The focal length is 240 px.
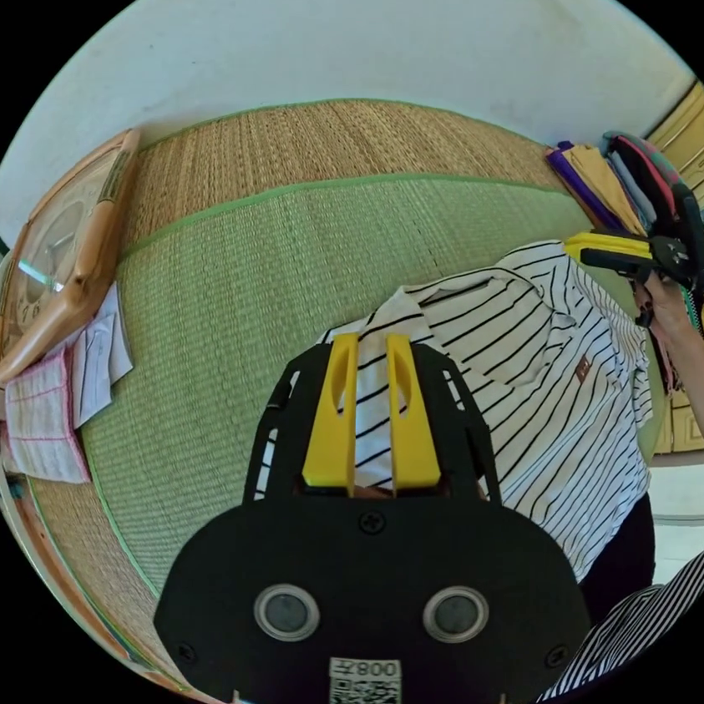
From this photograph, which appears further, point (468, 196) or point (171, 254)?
point (468, 196)

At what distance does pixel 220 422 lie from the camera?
0.593 ft

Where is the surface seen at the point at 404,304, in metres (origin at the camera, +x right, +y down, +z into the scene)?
(0.048, -0.044, 0.210)

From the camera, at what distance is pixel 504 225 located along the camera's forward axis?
275 millimetres

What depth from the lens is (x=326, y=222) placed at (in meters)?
0.232

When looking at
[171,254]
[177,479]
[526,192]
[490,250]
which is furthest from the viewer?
[526,192]

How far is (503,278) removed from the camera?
247 millimetres

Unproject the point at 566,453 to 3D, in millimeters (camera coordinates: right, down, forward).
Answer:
(277, 138, 210)

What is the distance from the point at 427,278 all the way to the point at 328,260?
0.342 ft

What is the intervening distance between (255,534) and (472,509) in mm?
54

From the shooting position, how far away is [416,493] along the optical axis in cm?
6.1

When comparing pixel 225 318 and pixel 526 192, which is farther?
pixel 526 192

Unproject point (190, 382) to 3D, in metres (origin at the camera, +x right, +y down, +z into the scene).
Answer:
(-0.145, 0.028, 0.184)

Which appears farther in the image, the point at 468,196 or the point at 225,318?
the point at 468,196

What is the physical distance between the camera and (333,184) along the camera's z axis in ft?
0.807

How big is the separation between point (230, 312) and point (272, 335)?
0.047 metres

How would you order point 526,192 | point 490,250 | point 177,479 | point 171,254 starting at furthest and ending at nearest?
point 526,192 > point 490,250 > point 171,254 > point 177,479

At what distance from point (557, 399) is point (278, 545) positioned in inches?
13.10

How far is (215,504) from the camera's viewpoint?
6.46 inches

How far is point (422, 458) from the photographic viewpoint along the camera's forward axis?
66 millimetres

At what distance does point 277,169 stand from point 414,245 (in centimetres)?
20.5

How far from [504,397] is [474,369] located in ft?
0.163

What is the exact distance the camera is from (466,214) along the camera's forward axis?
0.872ft
